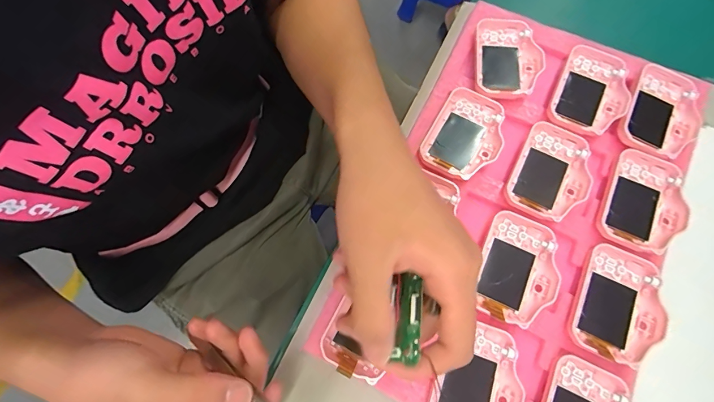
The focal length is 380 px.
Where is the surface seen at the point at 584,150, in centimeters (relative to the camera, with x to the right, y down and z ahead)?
(19.5, -4.3, 32.7)

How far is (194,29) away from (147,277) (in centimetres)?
31.6

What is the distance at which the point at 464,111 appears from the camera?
0.351 meters

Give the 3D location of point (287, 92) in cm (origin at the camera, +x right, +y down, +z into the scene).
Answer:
(-9.8, -15.3, 53.5)

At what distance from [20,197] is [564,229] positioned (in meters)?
0.380

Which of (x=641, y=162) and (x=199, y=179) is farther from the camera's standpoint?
(x=199, y=179)

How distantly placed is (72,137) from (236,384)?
180mm

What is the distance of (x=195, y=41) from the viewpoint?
27.2cm

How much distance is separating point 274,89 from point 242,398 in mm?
387

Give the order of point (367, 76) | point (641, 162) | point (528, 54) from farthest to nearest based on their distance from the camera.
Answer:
point (528, 54)
point (641, 162)
point (367, 76)

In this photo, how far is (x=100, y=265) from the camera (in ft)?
1.484

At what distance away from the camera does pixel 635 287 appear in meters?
0.299

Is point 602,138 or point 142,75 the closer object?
point 142,75

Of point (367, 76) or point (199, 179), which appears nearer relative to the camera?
point (367, 76)

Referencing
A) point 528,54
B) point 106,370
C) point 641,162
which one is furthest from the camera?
point 528,54

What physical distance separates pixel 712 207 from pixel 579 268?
160 mm

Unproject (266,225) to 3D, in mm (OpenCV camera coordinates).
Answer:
(-111, 30, 470)

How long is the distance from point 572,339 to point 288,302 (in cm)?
28.5

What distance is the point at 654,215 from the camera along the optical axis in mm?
317

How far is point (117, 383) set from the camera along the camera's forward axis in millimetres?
228

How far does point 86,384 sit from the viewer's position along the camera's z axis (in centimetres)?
23.2

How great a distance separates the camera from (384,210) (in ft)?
0.692

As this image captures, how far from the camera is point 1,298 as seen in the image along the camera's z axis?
0.945 ft
